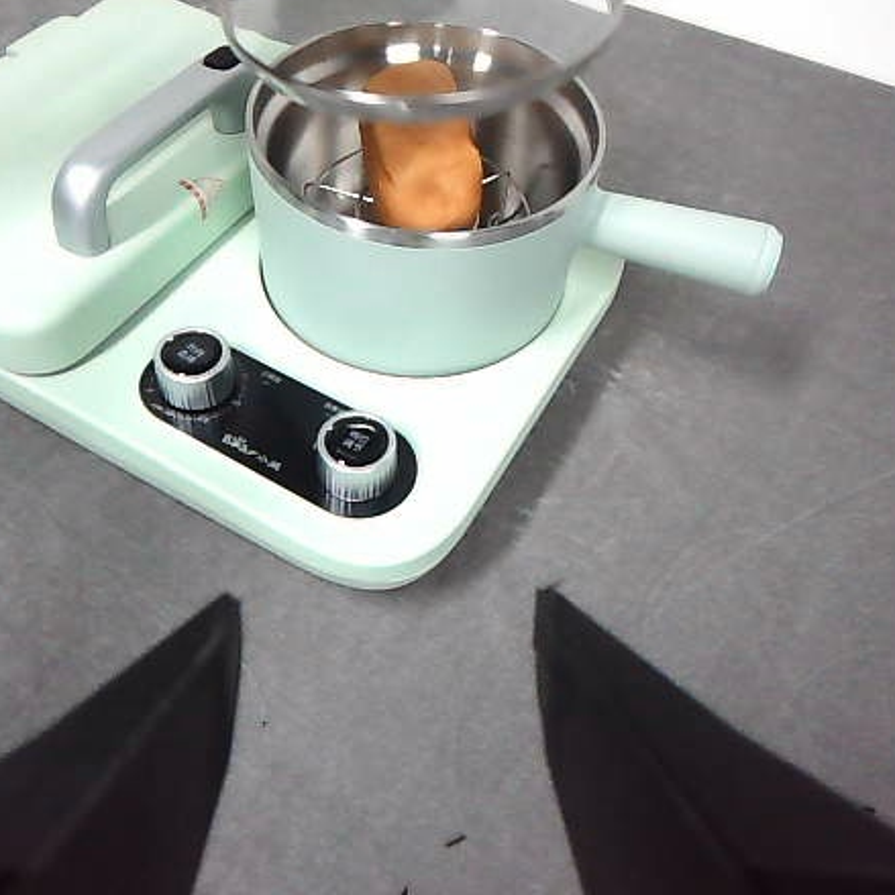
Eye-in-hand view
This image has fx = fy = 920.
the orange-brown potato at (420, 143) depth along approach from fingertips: 0.306m
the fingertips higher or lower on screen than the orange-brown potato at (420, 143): lower
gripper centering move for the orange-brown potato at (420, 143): 0.015m right, 0.033m up
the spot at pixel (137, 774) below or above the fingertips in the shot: below
